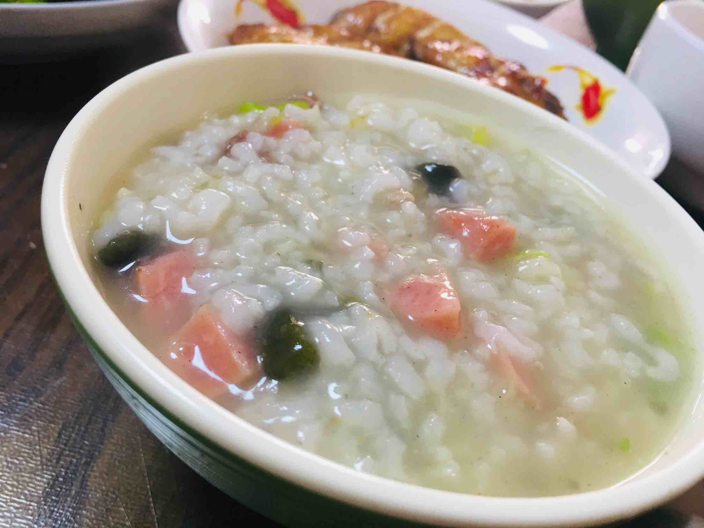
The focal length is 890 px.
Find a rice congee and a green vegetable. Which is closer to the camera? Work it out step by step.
Rice congee: at (400, 296), depth ≈ 20.0 cm
Green vegetable: at (287, 347), depth ≈ 18.0 cm
Comparison: 18.0 < 20.0
Closer: green vegetable
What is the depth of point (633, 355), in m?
0.198
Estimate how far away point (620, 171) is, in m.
0.230
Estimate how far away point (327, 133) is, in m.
0.246
